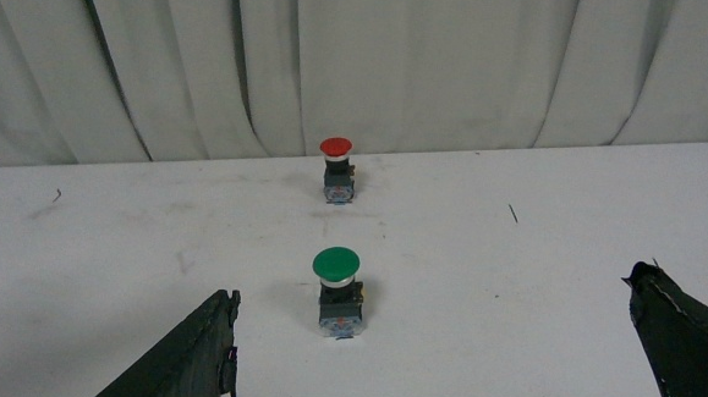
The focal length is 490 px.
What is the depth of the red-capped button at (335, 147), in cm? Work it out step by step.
Physical size: about 3.7 cm
Edges: (320, 147), (351, 147)
Size in the image = 351 - 320 = 31 px
Distance from the camera = focal length * physical size / size in the image = 490 * 3.7 / 31 = 58.5 cm
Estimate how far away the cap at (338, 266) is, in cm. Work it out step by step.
Physical size: about 3.7 cm
Edges: (313, 266), (358, 266)
Size in the image = 358 - 313 = 45 px
Distance from the camera = focal length * physical size / size in the image = 490 * 3.7 / 45 = 40.3 cm
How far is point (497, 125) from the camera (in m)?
0.694
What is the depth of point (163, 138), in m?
0.691
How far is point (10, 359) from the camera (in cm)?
42.1
